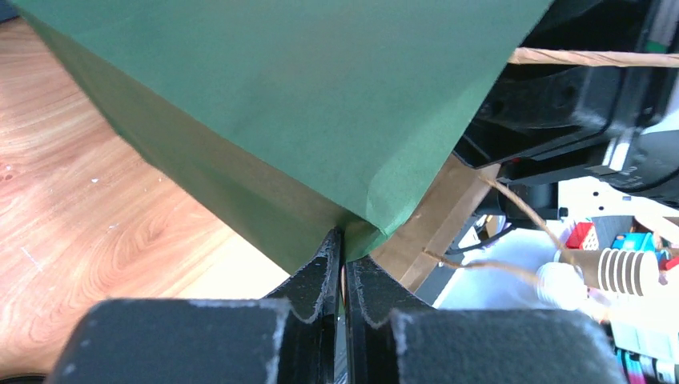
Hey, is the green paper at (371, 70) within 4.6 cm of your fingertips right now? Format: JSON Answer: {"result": false}
